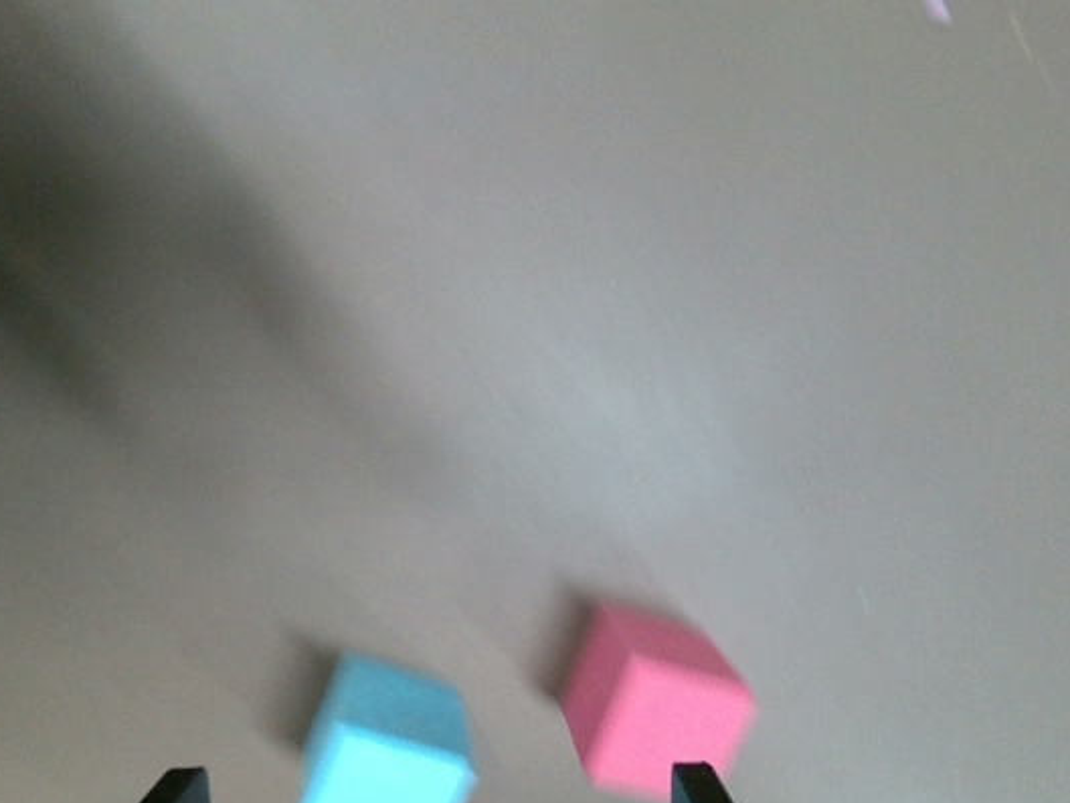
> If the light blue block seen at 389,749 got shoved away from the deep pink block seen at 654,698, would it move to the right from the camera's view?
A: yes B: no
B
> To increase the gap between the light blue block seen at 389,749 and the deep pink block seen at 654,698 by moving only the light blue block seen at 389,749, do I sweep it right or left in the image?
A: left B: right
A
